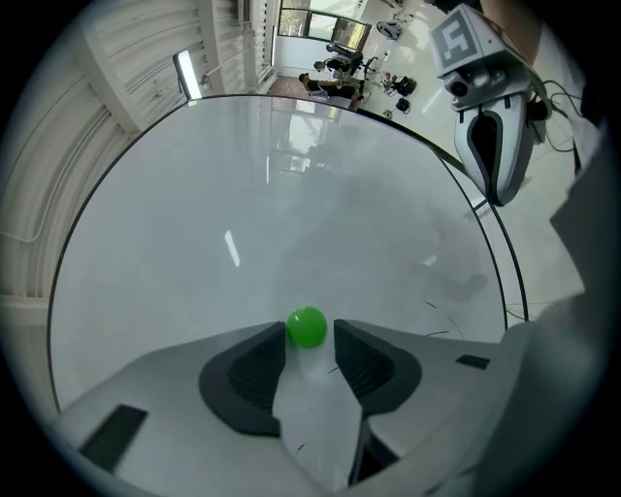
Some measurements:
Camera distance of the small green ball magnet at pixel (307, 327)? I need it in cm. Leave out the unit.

10.5

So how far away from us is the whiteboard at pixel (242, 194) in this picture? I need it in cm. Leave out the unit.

15.8

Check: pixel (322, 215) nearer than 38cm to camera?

Yes.

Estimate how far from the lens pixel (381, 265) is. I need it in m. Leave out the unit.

0.157

